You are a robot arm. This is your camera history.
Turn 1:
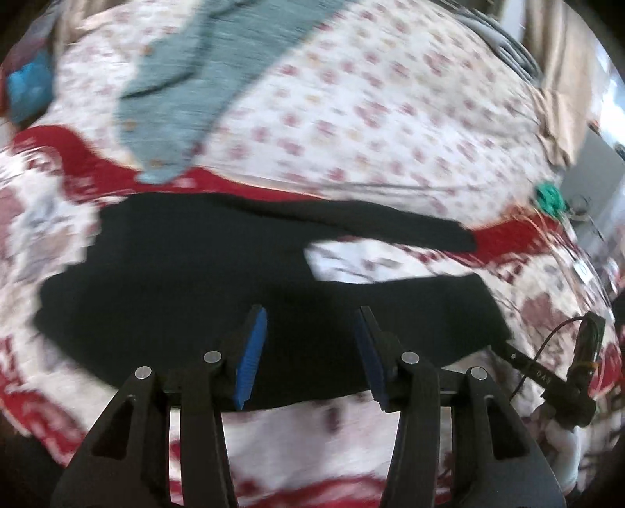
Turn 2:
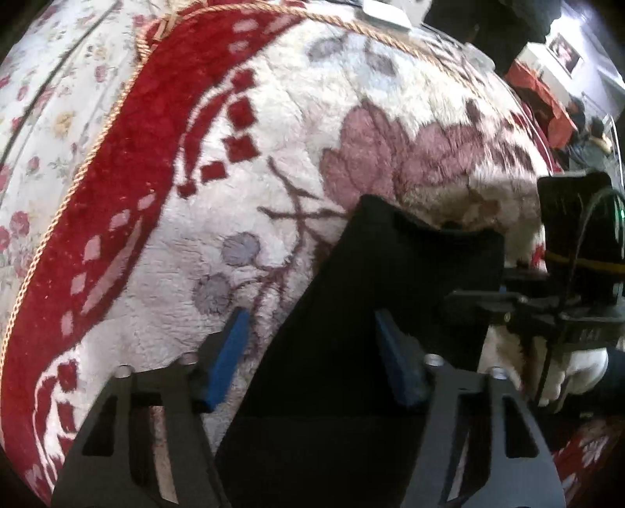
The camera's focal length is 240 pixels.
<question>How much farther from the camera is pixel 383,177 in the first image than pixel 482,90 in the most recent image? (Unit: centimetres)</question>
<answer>25.7</answer>
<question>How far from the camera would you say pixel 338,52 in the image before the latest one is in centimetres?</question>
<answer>34.0</answer>
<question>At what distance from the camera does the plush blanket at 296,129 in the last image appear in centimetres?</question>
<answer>16.3</answer>
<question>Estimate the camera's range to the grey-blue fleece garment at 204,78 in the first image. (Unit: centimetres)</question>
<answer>31.8</answer>
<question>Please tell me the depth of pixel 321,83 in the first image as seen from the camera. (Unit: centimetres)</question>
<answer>36.6</answer>
